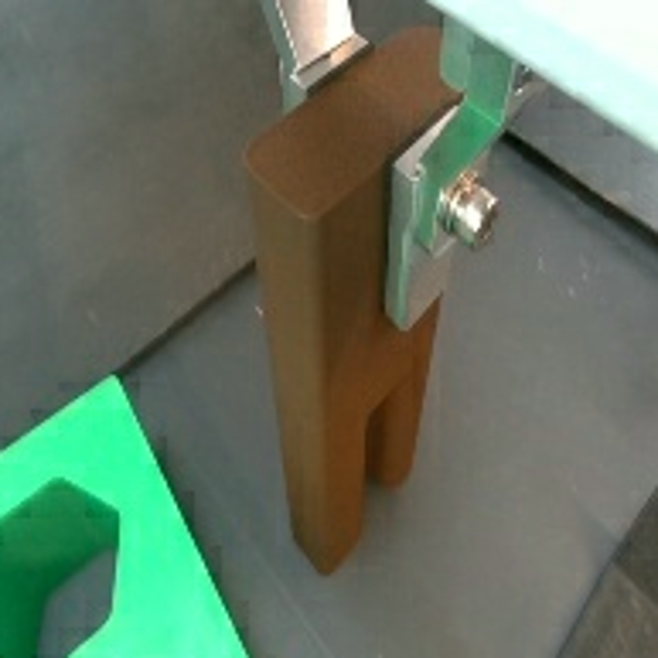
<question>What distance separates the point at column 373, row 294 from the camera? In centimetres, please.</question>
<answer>Roughly 13.9 cm</answer>
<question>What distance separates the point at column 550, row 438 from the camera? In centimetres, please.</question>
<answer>Roughly 24.8 cm</answer>
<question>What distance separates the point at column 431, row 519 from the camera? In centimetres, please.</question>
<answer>Roughly 23.1 cm</answer>
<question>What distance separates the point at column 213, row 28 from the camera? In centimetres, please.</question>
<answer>Roughly 28.6 cm</answer>
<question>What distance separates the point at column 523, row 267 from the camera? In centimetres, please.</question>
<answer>Roughly 30.0 cm</answer>
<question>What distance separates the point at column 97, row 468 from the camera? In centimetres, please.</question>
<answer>Roughly 19.2 cm</answer>
